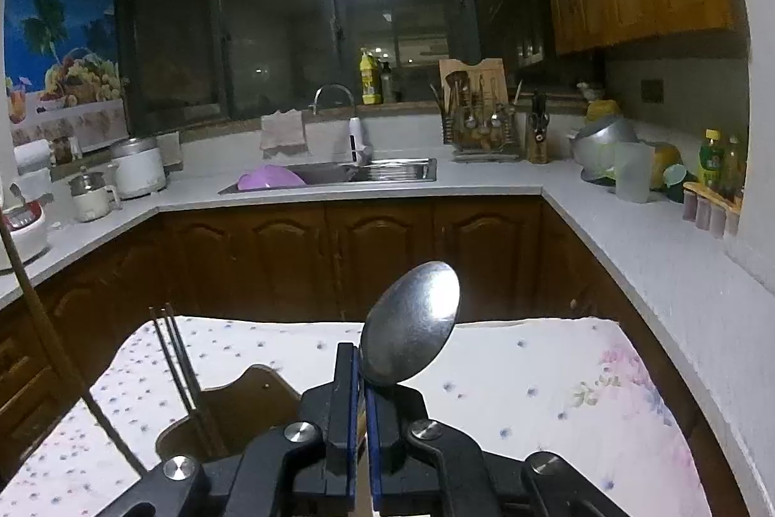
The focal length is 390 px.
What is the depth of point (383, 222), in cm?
128.7
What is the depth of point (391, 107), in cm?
163.7
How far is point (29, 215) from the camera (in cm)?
92.8
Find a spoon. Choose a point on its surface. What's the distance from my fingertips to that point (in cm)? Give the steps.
Where the fingertips would meet: at (357, 360), depth ≈ 12.9 cm
Spoon: at (412, 320), depth ≈ 9.6 cm
Forward = object depth − fingertip depth = 9.6 − 12.9 = -3.3 cm
Right of the fingertips ≈ 1.3 cm
Down from the fingertips ≈ -2.0 cm
Distance = √(forward² + right² + down²) = √((-3.3)² + 1.3² + (-2.0)²) = 4.1 cm
